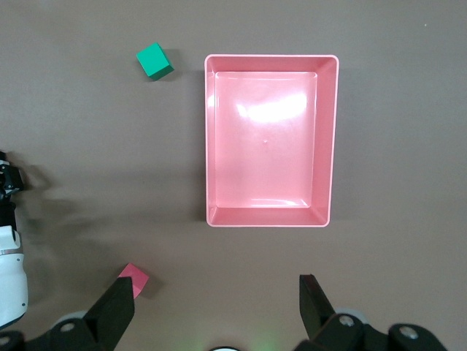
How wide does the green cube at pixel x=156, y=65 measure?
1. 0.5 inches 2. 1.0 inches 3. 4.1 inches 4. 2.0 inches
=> 4
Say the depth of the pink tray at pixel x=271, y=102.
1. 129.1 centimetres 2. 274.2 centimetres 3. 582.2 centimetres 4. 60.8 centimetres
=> 4
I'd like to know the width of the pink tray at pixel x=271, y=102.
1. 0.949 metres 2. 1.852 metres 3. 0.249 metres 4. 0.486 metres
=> 3
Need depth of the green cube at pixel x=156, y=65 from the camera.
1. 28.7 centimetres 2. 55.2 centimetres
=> 2
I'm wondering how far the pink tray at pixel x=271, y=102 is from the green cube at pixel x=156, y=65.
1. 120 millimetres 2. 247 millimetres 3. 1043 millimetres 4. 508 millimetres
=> 2
